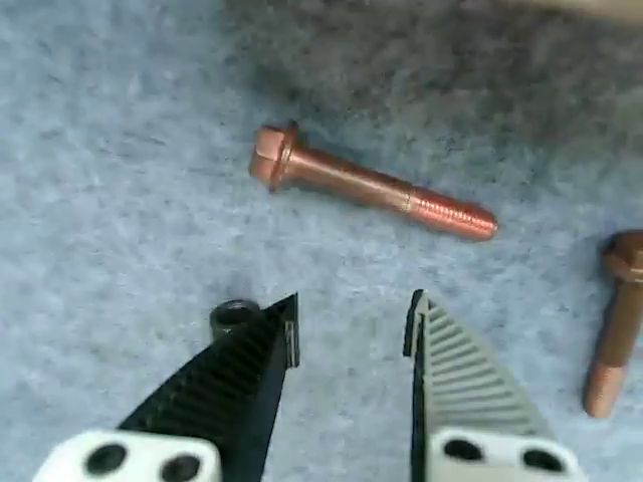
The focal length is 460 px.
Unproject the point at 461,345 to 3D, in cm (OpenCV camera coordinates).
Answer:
(3.3, 2.4, 10.1)

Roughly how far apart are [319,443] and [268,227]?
0.097 metres

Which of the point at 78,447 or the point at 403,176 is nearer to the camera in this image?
the point at 78,447

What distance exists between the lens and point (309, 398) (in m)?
0.167

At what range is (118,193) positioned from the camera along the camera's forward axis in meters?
0.129

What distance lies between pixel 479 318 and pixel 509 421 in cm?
7.1

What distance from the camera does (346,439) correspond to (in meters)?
0.177

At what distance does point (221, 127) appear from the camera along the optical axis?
118 mm

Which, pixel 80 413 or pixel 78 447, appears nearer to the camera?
pixel 78 447

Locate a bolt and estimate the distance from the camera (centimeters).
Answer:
(373,187), 12.4 centimeters

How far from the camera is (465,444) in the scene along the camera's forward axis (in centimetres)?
7.4

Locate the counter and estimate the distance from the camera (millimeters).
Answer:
[122, 181], 127 millimeters

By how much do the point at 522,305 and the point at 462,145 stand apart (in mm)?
59

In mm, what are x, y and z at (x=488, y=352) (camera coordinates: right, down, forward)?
(38, 25, 98)

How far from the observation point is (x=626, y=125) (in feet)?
0.375

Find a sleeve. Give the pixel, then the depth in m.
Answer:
(233, 315), 0.150 m

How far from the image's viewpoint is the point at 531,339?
150 millimetres

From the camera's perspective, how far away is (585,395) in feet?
0.535

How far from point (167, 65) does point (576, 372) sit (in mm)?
161

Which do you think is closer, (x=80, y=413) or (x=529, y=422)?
(x=529, y=422)
